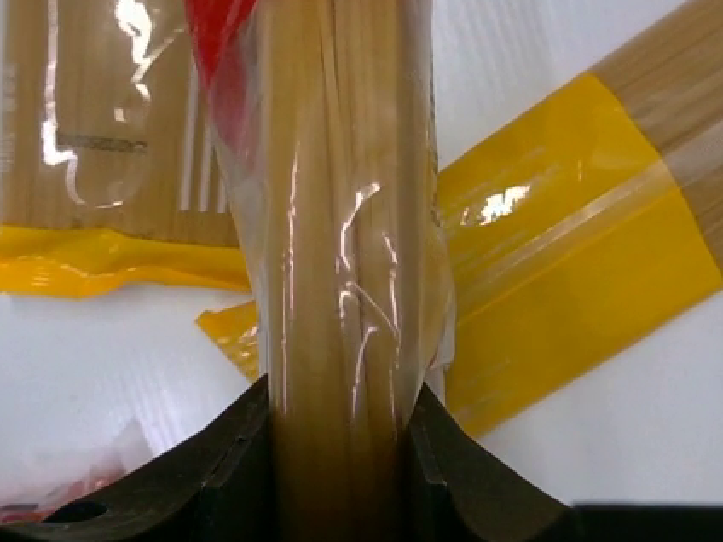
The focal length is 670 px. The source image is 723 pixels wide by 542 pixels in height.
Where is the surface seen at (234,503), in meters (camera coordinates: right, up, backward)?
(-0.017, -0.032, -0.090)

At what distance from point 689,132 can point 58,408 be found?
0.752 feet

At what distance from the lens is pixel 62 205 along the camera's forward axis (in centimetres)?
20.4

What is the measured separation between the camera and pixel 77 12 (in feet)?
0.639

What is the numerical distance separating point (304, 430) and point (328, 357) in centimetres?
1.3

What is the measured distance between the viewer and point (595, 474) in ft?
0.794

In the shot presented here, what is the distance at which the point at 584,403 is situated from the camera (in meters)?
0.237

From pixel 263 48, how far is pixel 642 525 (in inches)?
4.09

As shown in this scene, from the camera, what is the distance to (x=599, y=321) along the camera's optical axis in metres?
0.209

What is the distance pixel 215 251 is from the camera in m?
0.214

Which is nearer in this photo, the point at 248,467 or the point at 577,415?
the point at 248,467

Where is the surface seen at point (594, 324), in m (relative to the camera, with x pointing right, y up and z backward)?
(0.073, -0.017, -0.209)

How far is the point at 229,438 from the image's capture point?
10.3 cm

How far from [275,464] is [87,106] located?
0.136 m

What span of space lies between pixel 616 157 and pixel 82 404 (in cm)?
19.9

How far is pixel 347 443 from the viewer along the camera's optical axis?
0.106 meters

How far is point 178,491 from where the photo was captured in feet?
0.268

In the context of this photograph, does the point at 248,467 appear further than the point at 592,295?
No

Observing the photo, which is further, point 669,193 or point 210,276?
point 210,276

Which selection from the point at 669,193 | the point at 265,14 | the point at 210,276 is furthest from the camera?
the point at 210,276

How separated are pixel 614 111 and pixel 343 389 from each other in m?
0.138

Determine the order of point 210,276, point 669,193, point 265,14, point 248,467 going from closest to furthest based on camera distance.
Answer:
point 248,467 < point 265,14 < point 669,193 < point 210,276

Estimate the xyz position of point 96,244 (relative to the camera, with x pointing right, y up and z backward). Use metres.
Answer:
(-0.082, 0.008, -0.209)
